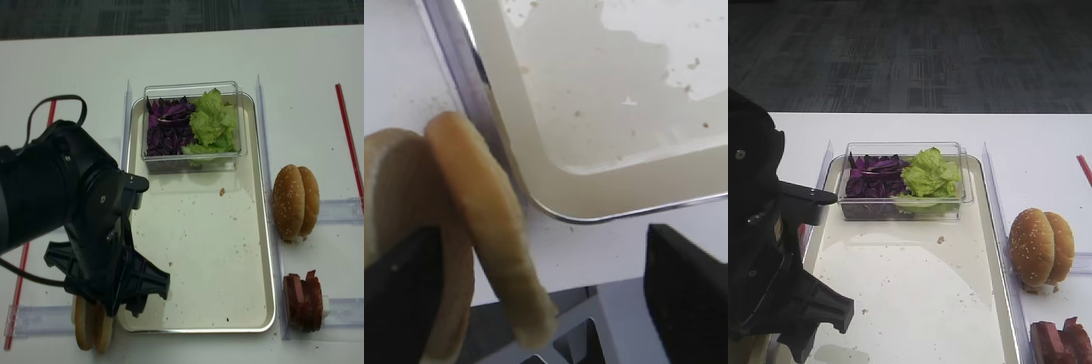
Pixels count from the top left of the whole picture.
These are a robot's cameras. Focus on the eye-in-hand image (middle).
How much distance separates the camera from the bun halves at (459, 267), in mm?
162 mm.
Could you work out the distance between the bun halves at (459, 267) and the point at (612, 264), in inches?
3.5 in.
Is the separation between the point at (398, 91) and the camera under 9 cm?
No.
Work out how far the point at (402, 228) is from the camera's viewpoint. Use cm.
12.3 cm.
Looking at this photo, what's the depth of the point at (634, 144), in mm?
179 mm.
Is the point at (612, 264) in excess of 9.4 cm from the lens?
Yes.
